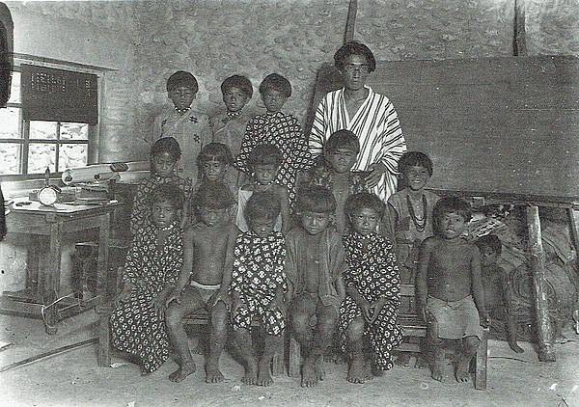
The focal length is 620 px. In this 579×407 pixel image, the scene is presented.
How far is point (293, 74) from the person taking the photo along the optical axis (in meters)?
5.42

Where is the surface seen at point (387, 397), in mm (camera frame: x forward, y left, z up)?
(3258, -515, -1022)

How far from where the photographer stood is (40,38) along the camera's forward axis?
479 centimetres

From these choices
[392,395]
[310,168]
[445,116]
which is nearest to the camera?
[392,395]

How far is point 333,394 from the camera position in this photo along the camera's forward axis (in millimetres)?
3264

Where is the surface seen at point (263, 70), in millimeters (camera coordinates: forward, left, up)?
(5508, 227, 1179)

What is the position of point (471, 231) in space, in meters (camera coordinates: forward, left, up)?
(4.77, -1.40, -0.22)

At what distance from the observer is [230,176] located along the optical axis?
4.24 metres

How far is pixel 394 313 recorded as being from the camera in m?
3.44

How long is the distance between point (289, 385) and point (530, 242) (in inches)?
80.9

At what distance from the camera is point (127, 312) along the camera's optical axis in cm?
347

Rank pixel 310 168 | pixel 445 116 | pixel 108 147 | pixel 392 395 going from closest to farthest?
pixel 392 395 < pixel 310 168 < pixel 445 116 < pixel 108 147

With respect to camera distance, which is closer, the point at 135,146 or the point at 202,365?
the point at 202,365

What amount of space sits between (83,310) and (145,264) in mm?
1178

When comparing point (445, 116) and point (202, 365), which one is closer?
point (202, 365)

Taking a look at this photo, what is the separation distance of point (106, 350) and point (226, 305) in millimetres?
779

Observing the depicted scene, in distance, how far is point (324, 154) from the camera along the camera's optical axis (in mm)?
4133

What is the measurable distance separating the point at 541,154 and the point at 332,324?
231cm

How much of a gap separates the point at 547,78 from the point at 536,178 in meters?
0.77

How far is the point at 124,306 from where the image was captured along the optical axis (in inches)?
137

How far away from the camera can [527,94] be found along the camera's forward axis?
15.4ft

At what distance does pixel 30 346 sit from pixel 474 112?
357 cm

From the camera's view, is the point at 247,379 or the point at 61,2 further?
the point at 61,2
